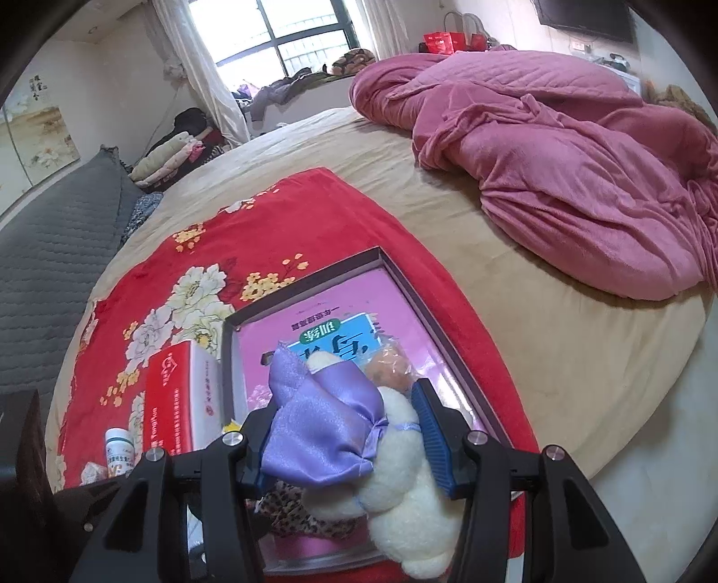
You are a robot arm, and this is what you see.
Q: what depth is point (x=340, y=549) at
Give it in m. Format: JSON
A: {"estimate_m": 0.164}
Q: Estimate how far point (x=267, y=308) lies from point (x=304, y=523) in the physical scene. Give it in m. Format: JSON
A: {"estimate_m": 0.258}
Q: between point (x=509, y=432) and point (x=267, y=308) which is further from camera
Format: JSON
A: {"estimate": "point (x=267, y=308)"}
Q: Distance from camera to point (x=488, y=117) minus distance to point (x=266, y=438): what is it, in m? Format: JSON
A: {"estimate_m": 0.236}
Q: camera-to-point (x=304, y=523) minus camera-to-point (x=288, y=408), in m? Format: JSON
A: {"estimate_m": 0.082}
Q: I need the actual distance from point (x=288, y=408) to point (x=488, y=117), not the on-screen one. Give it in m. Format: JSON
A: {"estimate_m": 0.470}
